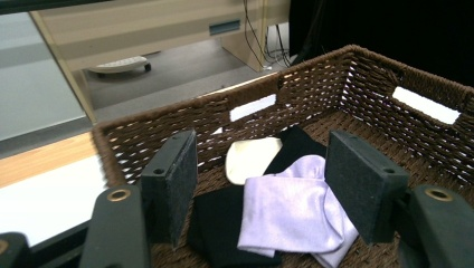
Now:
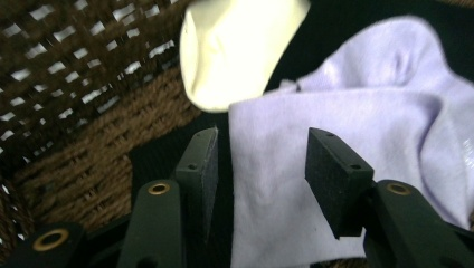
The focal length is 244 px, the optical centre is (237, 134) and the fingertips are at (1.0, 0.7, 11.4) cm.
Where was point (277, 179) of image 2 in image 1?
[262, 208]
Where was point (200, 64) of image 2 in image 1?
[234, 164]
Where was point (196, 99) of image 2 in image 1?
[230, 179]
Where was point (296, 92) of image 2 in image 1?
[274, 176]
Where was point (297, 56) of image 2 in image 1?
[276, 165]
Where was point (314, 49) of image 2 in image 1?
[283, 163]
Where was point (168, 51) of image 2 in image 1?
[218, 160]
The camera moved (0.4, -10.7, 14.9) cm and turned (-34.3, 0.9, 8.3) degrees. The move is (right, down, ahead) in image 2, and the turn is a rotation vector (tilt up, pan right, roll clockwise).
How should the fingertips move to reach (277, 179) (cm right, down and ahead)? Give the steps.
Same point in image 1: (262, 208)
Lens distortion: small
With the camera's turn undone = (262, 208) rotated by (34.3, -0.9, -8.3) degrees = (258, 54)
Disparity in y = 54 - 179 = -125 px
Pixels from centre = 54 - 134 = -80 px
Depth = (focal length * move down - pixels from centre * move ahead) / disparity = (244 * (-10.7) - (-80) * 14.9) / (-125) = (-2610.8 - (-1192)) / (-125) = -1418.8 / (-125) = 11.4 cm
Right of the camera = (x - centre x) * depth / focal length = (277 - 237) * 11.4 / 244 = 1.9 cm
Down from the camera = (y - centre y) * depth / focal length = (179 - 134) * 11.4 / 244 = 2.1 cm
Offset = (right, down, depth) - fingertips = (1.9, 2.1, 11.4) - (1.0, 0.7, 11.4) = (0.9, 1.4, 0.0) cm
Between the fingers? maybe
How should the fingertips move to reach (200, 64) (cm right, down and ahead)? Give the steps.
Same point in image 1: (234, 164)
Lens distortion: small
With the camera's turn undone = (234, 164) rotated by (34.3, -0.9, -8.3) degrees = (223, 9)
Disparity in y = 9 - 64 = -55 px
Pixels from centre = 9 - 134 = -125 px
Depth = (focal length * move down - pixels from centre * move ahead) / disparity = (244 * (-10.7) - (-125) * 14.9) / (-55) = (-2610.8 - (-1862.5)) / (-55) = -748.3 / (-55) = 13.6 cm
Right of the camera = (x - centre x) * depth / focal length = (200 - 237) * 13.6 / 244 = -2.1 cm
Down from the camera = (y - centre y) * depth / focal length = (64 - 134) * 13.6 / 244 = -3.9 cm
Offset = (right, down, depth) - fingertips = (-2.1, -3.9, 13.6) - (1.0, 0.7, 11.4) = (-3.1, -4.6, 2.2) cm
Between the fingers? no
